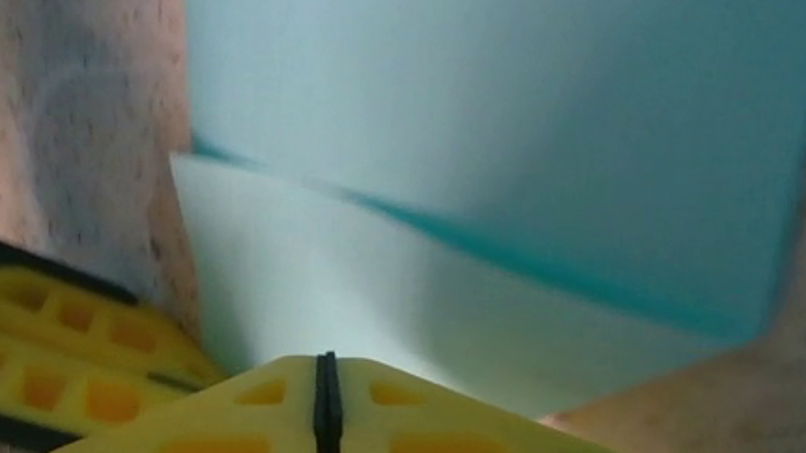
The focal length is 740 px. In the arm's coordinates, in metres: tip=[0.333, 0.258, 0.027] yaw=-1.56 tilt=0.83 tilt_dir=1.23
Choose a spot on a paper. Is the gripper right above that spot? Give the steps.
Paper: pixel (307, 272)
Spot straight below the gripper: (420, 342)
Gap right in the image ≈ -0.024 m
Gap up in the image ≈ 0.004 m
Image right, in the arm's axes = (cos(yaw), sin(yaw)) = (cos(-1.56), sin(-1.56)) = (0.011, -1.000)
Image up, in the arm's axes = (-sin(yaw), cos(yaw)) = (1.000, 0.011)
Move = gap right × image right + gap up × image up = -0.024 × (0.011, -1.000) + 0.004 × (1.000, 0.011) = (0.004, 0.024) m
Target = tip + move = (0.333, 0.258) + (0.004, 0.024) = (0.337, 0.282) m
Length of the move = √(0.004² + 0.024²) = 0.024 m
Lined up (within 0.02 m)? 0.024 ≥ 0.02, so no
